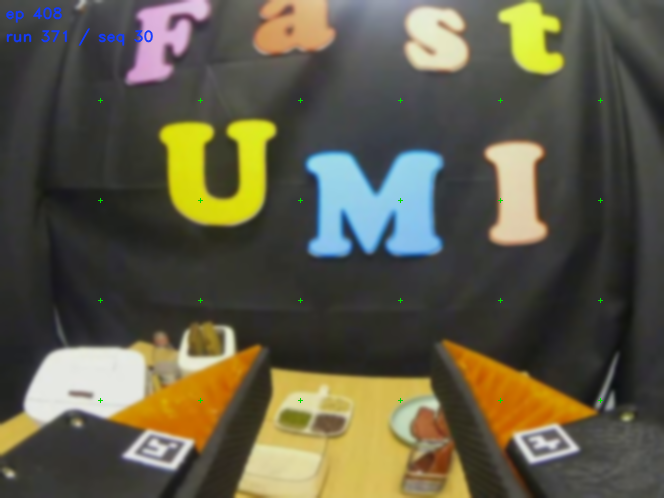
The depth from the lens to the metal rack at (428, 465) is 47cm.
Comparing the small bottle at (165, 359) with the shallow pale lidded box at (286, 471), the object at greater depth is the small bottle.
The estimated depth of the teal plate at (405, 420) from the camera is 69cm.
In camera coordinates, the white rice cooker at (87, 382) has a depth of 53cm.
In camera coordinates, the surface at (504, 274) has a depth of 90cm.
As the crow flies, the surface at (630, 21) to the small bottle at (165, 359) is 160cm.
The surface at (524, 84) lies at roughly 83cm from the camera.
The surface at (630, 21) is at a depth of 60cm.
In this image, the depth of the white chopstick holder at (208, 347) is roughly 74cm.
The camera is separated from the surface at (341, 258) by 95cm.
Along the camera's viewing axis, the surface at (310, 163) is 91cm out.
